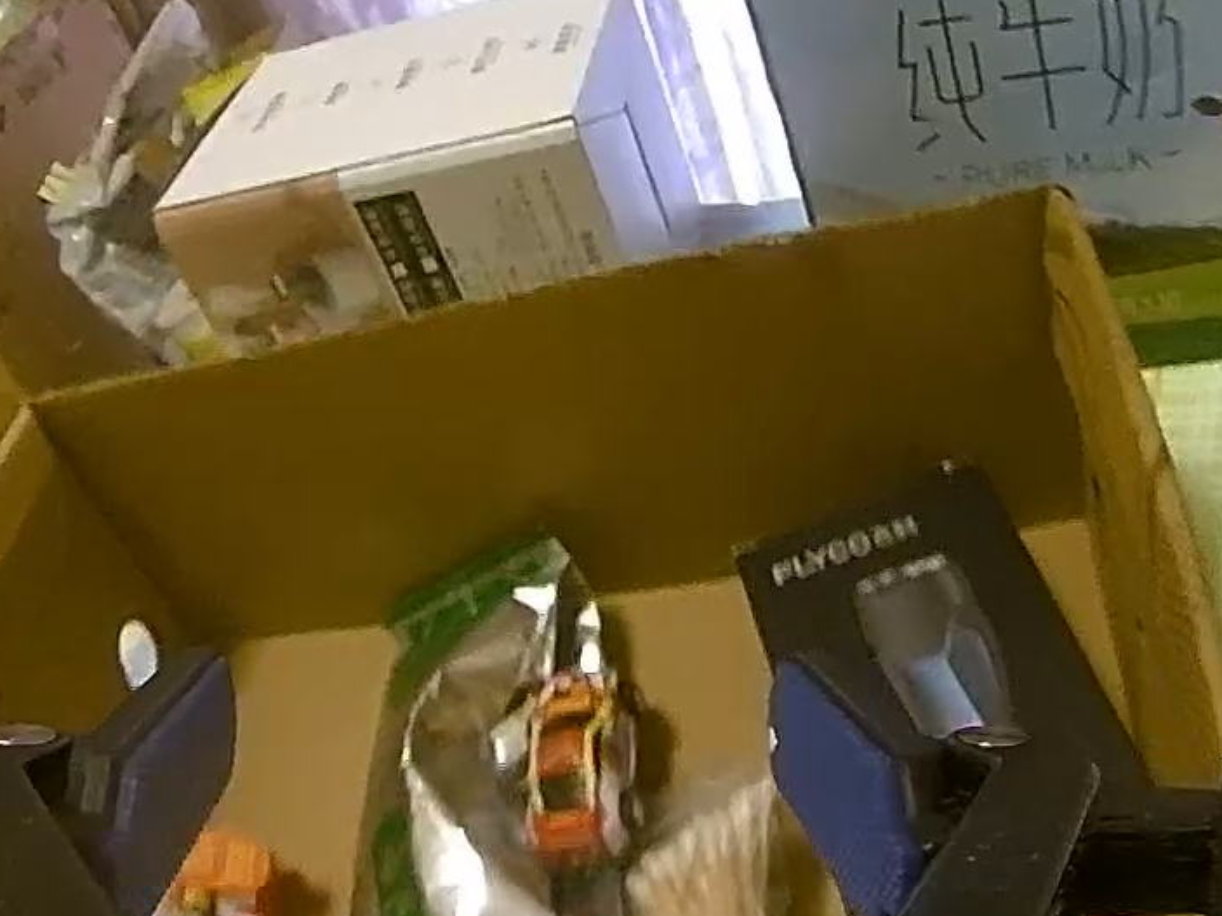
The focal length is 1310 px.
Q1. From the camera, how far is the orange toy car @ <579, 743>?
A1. 35.6 cm

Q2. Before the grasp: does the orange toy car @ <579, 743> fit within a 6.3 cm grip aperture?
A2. yep

